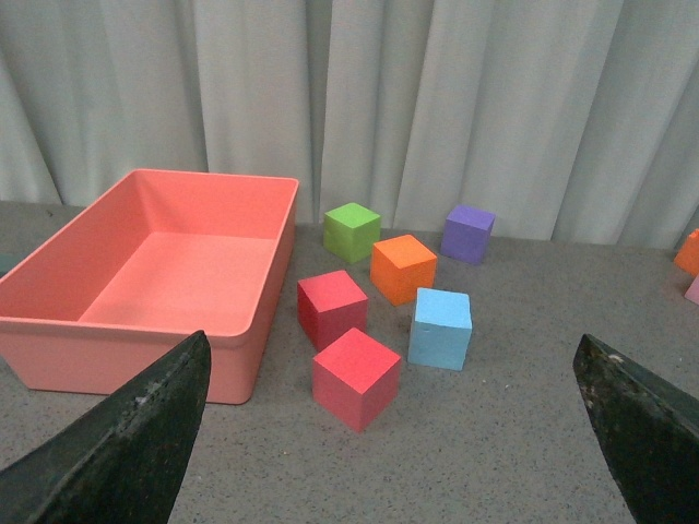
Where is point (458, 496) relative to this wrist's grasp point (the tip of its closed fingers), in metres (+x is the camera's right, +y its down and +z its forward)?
(0.080, 0.170, 0.255)

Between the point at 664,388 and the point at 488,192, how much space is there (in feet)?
2.15

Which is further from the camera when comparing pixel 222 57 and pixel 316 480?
pixel 222 57

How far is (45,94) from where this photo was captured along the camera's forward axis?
26.56 inches

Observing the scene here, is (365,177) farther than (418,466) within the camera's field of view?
Yes

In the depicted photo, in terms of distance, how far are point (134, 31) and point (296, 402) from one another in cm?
53.5

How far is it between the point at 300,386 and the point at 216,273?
0.765 feet

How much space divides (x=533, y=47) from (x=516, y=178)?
18.4 cm

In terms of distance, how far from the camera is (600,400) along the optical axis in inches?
3.55

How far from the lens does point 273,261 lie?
46.3 centimetres

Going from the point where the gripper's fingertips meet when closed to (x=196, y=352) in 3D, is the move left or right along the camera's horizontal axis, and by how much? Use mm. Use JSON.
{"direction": "left", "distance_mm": 42}

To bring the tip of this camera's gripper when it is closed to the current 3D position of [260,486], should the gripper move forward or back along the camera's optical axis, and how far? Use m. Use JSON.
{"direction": "forward", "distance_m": 0.253}

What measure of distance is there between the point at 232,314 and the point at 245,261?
11.7 cm

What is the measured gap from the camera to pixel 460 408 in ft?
1.42

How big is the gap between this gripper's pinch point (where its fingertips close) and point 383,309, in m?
0.46

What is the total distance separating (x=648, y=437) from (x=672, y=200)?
0.78 m

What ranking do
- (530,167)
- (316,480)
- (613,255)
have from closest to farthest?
1. (316,480)
2. (530,167)
3. (613,255)

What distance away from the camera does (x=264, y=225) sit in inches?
26.11

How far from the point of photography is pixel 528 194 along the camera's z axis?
681 mm

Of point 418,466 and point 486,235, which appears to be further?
point 486,235

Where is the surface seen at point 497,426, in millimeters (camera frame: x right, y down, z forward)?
(143, 152, 417)

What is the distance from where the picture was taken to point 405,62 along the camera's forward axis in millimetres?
607

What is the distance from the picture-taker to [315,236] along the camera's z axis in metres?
0.71

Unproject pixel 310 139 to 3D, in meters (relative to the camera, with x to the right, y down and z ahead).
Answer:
(-0.058, -0.198, 0.666)

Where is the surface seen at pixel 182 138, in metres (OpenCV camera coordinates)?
(-0.259, -0.204, 0.678)

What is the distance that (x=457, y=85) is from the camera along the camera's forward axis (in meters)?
0.59

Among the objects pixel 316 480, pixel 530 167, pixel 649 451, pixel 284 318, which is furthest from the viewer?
pixel 530 167
